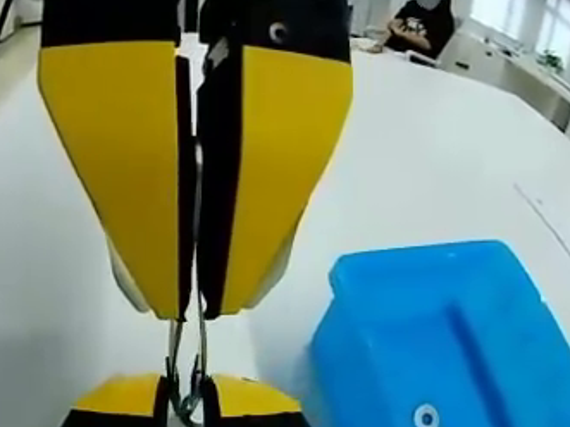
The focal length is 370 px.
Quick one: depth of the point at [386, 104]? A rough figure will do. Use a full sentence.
From where the picture was taken, the point at [386, 104] is about 47 cm away.
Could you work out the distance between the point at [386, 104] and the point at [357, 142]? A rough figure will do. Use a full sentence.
The straight-line distance between the point at [386, 104] and the point at [357, 142] is 15 cm.
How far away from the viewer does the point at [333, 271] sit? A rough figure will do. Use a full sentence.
Measured from the camera, the point at [333, 271] is 14 cm away.
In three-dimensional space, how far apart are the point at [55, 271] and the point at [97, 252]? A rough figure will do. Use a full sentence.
In the real scene, the point at [55, 271] and the point at [97, 252] are separated by 3 cm, point to point.
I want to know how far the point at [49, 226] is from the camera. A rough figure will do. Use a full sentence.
Seen from the camera, the point at [49, 226] lies at a depth of 18 cm.
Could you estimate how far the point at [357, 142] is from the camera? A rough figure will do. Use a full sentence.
Looking through the camera, the point at [357, 142] is about 35 cm away.
